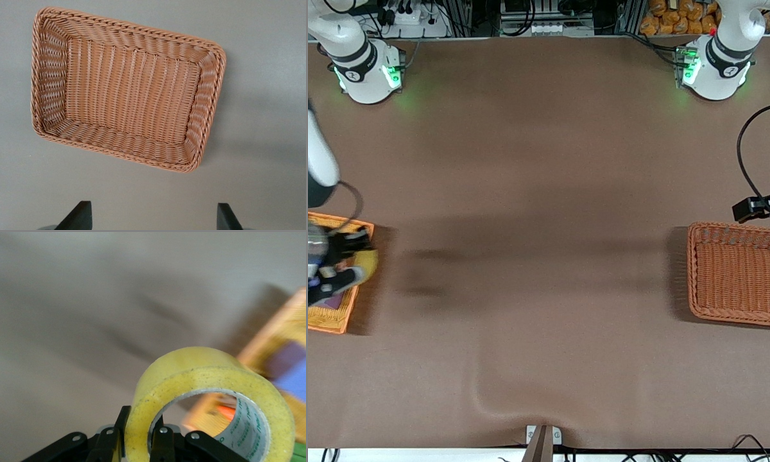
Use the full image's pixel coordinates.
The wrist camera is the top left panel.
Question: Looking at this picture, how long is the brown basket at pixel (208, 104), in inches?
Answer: ~13.6 in

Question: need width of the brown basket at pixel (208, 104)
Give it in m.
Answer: ~0.245 m

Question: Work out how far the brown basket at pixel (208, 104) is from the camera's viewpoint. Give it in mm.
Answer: ~379 mm

